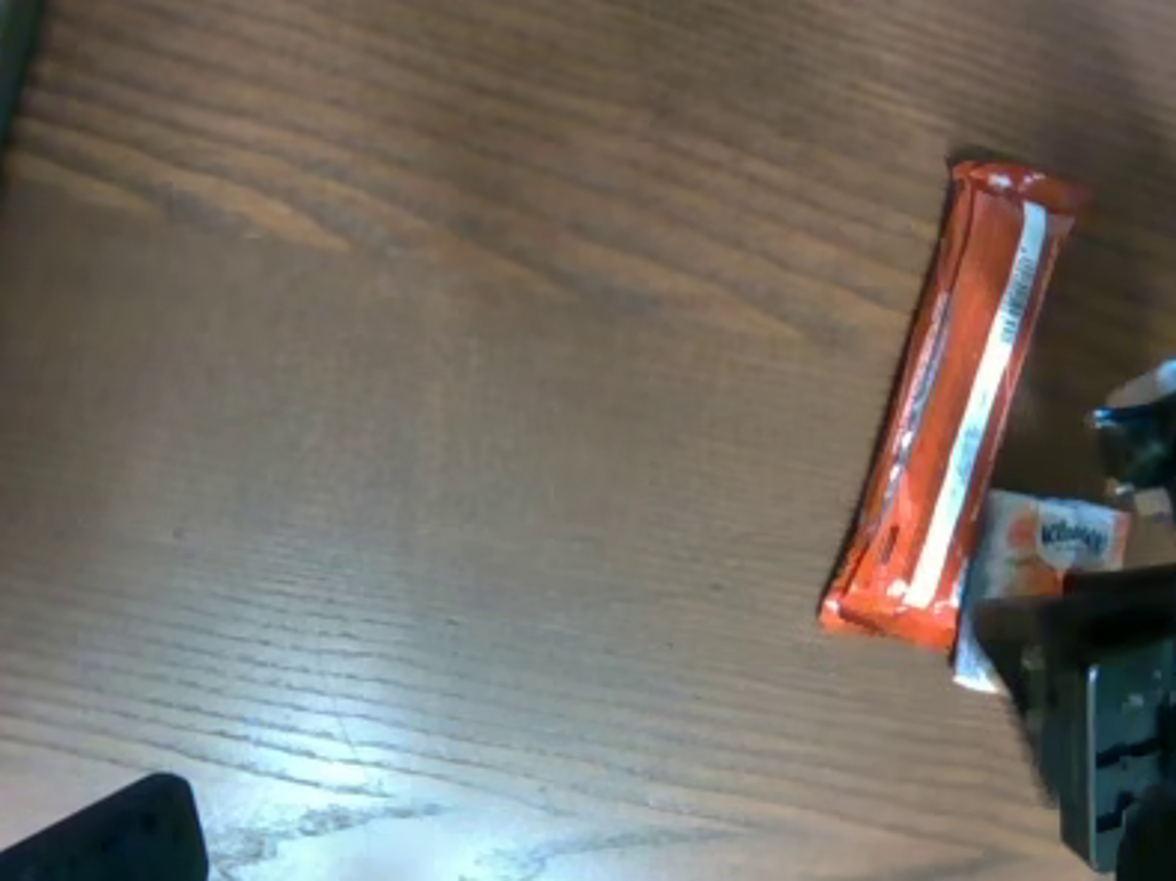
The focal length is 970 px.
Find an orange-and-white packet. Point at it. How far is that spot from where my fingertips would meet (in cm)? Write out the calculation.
Where the fingertips would meet: pixel (644, 832), depth ~ 9.5 cm
Orange-and-white packet: pixel (891, 596), depth ~ 35.0 cm
Forward = object depth - fingertip depth = 35.0 - 9.5 = 25.5 cm
Right of the fingertips ~ 8.7 cm
Down from the fingertips ~ 0.5 cm
Total distance = sqrt(forward**2 + right**2 + down**2) = sqrt(25.5**2 + 8.7**2 + 0.5**2) = 26.9 cm
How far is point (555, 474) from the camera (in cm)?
33.9
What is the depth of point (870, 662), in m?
0.366
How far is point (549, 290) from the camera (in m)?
0.334
